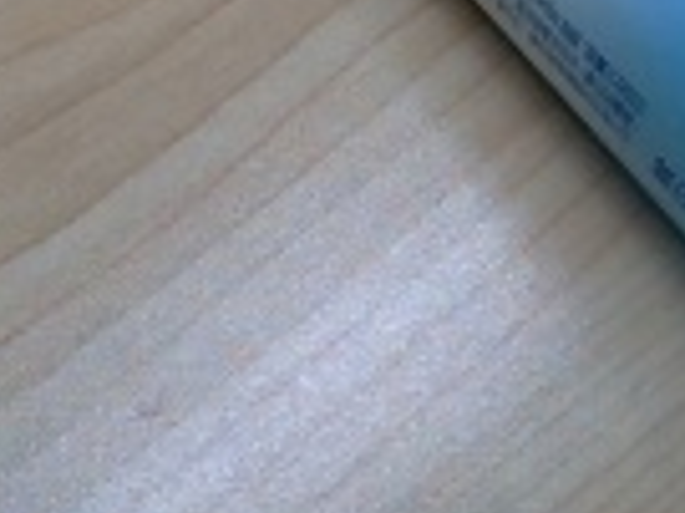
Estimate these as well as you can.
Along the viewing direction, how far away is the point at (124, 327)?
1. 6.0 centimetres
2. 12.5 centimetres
2. 12.5 centimetres
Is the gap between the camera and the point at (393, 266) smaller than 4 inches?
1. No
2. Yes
1. No
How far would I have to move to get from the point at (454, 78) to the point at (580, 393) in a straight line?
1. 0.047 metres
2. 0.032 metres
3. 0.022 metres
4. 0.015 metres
1. 0.047 metres
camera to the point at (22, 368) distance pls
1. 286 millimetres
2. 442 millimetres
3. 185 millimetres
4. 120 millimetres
4. 120 millimetres
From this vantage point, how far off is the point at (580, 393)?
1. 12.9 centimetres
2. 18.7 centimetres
1. 12.9 centimetres
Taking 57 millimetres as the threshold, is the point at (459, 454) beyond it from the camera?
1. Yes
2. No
1. Yes
